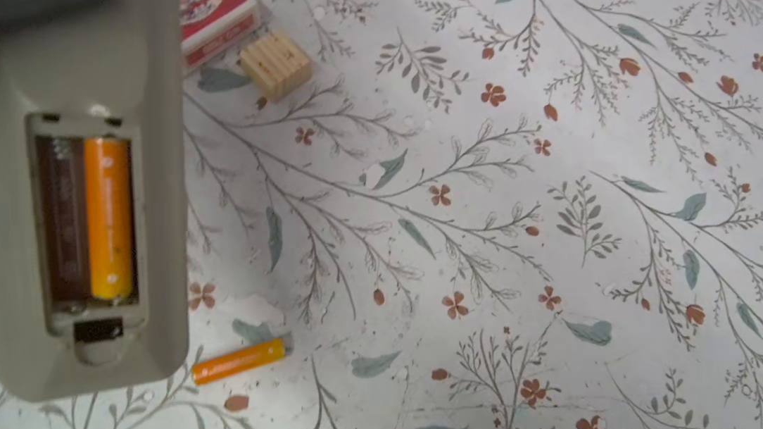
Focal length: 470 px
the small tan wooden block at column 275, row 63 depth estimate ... 277 mm
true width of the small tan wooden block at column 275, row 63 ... 33 mm
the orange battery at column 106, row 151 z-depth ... 125 mm
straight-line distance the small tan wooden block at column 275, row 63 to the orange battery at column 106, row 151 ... 171 mm
